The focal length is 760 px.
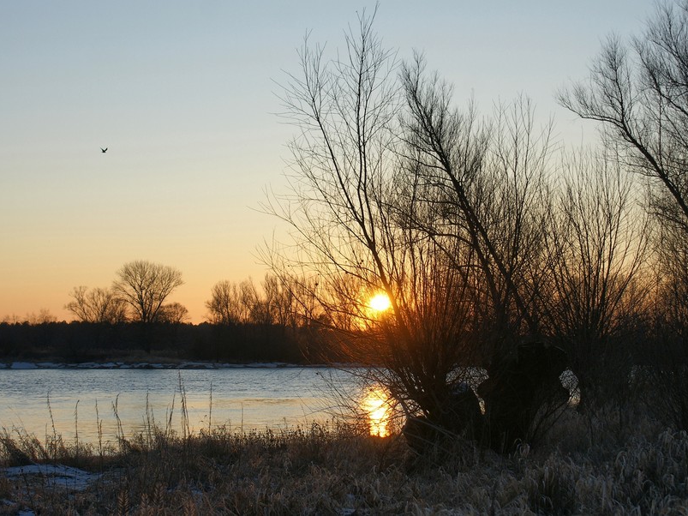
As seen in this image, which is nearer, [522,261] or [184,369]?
[522,261]

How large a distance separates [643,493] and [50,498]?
573 centimetres

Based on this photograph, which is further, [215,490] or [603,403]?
[603,403]

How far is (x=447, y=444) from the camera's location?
9363 mm

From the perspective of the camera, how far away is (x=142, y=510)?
6.71 m

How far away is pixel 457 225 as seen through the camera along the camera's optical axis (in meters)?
9.71

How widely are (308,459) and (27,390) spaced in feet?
92.7

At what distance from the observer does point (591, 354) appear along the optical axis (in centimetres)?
1336

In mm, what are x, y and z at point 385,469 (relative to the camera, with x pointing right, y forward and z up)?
(515, 9516, -2642)

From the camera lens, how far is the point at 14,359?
215 feet

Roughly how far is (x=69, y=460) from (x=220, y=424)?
24.8 ft

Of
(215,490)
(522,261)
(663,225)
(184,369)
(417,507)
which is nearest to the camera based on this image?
(417,507)

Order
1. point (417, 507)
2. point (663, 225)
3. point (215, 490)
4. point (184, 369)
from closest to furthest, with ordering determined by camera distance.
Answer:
1. point (417, 507)
2. point (215, 490)
3. point (663, 225)
4. point (184, 369)

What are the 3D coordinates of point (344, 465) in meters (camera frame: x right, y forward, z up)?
(0.01, 9.66, -2.64)

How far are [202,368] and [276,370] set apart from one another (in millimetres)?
7169

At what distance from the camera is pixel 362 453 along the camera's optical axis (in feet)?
34.3

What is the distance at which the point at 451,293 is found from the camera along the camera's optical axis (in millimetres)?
9105

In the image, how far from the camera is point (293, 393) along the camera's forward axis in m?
33.9

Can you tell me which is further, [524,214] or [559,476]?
[524,214]

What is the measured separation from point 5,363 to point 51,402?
131 ft

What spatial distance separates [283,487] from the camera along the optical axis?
793 centimetres

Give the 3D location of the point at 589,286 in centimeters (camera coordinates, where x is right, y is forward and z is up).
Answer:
(454, 1397, -53)

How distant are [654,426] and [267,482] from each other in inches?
214
